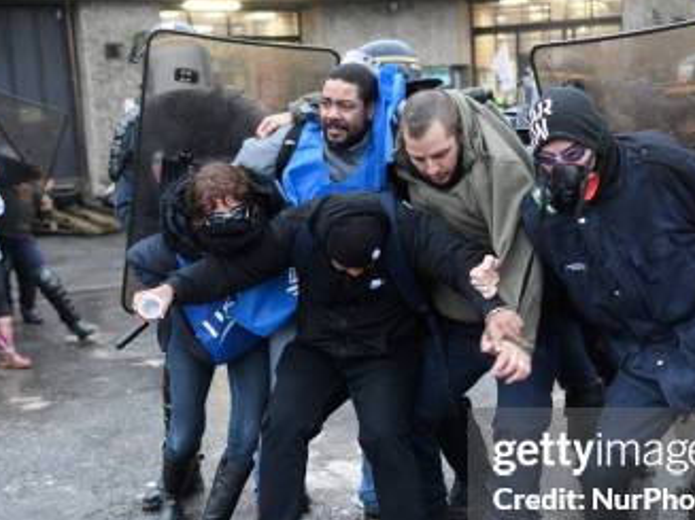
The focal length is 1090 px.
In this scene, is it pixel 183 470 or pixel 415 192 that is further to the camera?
pixel 183 470

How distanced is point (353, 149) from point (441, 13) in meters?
16.4

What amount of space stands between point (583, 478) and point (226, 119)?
7.04ft

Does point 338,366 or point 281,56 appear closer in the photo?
point 338,366

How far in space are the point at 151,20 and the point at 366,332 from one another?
15.9 m

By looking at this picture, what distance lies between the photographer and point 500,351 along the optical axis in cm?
337

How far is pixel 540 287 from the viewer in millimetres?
3554

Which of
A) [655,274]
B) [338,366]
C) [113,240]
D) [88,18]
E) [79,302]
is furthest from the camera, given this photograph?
[88,18]

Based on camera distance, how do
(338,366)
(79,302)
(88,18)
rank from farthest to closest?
(88,18), (79,302), (338,366)

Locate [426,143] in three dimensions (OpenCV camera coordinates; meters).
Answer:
(0.25, -0.37, 3.52)

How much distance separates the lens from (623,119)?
3.99 m

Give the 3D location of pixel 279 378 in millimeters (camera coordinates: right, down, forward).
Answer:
(-240, 420, 3834)

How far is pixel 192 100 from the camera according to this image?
4634mm

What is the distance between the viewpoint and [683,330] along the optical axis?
3246mm

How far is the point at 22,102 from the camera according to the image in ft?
28.1

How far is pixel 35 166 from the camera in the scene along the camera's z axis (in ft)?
27.3

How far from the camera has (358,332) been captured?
3.72m

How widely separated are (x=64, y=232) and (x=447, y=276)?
12.9 metres

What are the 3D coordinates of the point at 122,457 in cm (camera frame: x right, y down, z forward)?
(-117, 102, 561)

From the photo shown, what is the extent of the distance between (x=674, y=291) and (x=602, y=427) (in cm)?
48

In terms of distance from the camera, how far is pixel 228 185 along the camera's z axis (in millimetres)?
3758

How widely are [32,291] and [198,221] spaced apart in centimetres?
577

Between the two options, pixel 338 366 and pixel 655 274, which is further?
pixel 338 366
